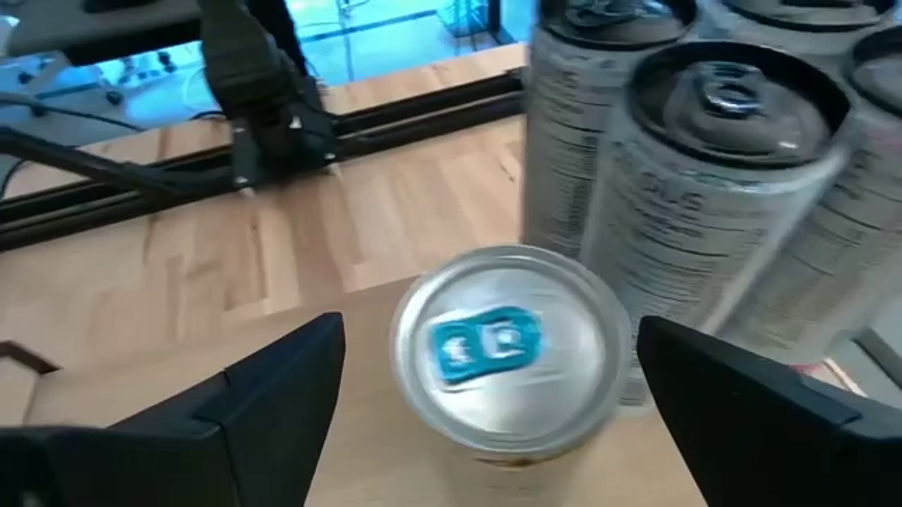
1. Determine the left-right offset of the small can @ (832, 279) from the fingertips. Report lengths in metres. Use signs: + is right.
0.108
